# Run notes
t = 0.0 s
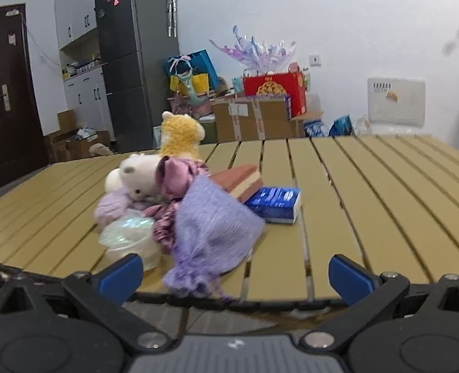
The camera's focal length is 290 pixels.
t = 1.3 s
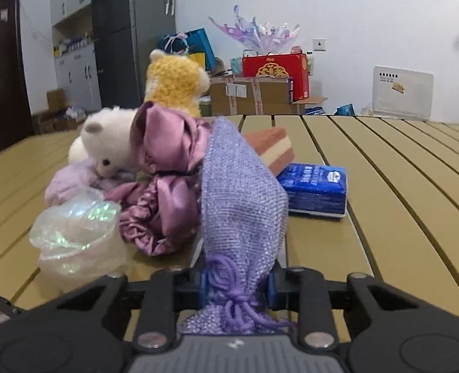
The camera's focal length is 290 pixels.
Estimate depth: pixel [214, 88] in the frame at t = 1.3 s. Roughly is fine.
166 centimetres, roughly.
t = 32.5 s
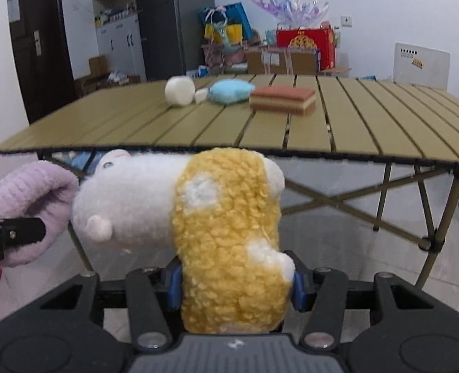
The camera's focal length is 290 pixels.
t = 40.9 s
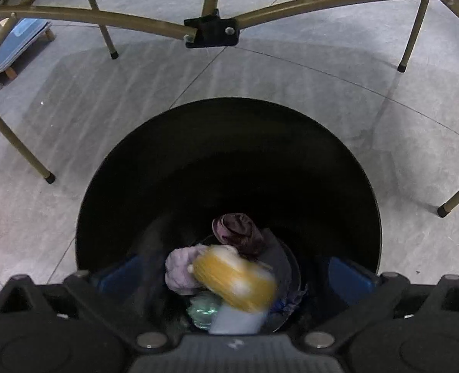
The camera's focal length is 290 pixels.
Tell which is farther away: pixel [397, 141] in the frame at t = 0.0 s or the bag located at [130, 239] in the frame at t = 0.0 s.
Looks like pixel [397, 141] in the frame at t = 0.0 s.
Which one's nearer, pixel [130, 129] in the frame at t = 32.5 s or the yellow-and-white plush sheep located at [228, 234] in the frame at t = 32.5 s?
The yellow-and-white plush sheep located at [228, 234] in the frame at t = 32.5 s is the nearer one.
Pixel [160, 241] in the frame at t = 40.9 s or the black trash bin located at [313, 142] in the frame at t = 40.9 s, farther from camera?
That's pixel [160, 241] in the frame at t = 40.9 s.
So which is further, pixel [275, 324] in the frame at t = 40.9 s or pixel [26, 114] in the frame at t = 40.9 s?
Pixel [26, 114] in the frame at t = 40.9 s is the farther one.
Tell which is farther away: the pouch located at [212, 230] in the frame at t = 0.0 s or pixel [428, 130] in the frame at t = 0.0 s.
Farther: pixel [428, 130] in the frame at t = 0.0 s
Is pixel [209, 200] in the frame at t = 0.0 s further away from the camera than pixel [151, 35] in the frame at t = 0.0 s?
no
